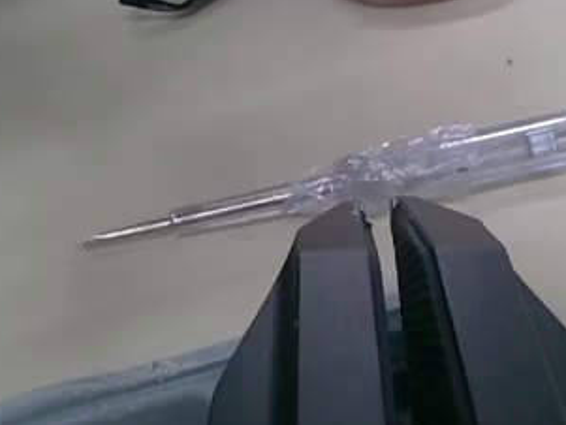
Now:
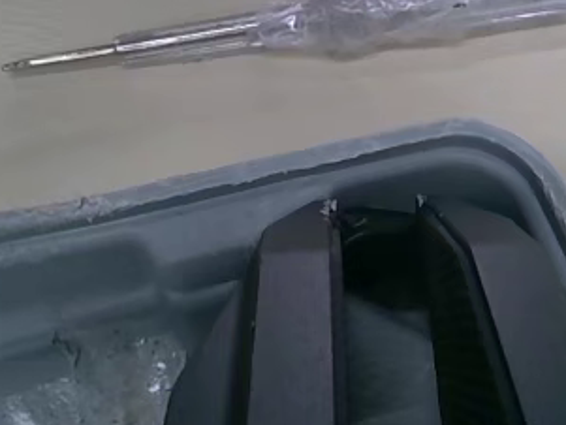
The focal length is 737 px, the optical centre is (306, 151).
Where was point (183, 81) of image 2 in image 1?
[230, 247]
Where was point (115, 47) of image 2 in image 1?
[172, 220]
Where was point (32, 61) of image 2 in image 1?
[102, 235]
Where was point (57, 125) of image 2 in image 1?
[124, 291]
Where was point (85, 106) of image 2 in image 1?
[148, 273]
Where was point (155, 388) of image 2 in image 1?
out of view
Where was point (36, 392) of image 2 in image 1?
out of view
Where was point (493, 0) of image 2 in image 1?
[492, 160]
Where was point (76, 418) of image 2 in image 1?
out of view
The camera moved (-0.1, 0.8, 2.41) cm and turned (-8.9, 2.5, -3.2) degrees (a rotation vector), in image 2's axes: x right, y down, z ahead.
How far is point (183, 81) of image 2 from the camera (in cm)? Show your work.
In image 1: (230, 247)
Lens distortion: small
Without the rotation = (230, 247) rotated by (8.9, -2.5, 3.2) degrees = (196, 127)
Shift in y = 127 − 81 = 46 px
Pixels from centre = 127 − 151 = -24 px
Depth = (focal length × move down − pixels from centre × move ahead) / shift = (737 × 0.8 − (-24) × 2.41) / 46 = (589.6 − (-57.84)) / 46 = 647.44 / 46 = 14.1 cm
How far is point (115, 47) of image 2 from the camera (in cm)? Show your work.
In image 1: (172, 220)
Lens distortion: small
Without the rotation = (172, 220) rotated by (8.9, -2.5, 3.2) degrees = (138, 97)
Shift in y = 97 − 47 = 50 px
Pixels from centre = 97 − 151 = -54 px
Depth = (focal length × move down − pixels from centre × move ahead) / shift = (737 × 0.8 − (-54) × 2.41) / 50 = (589.6 − (-130.14)) / 50 = 719.74 / 50 = 14.4 cm
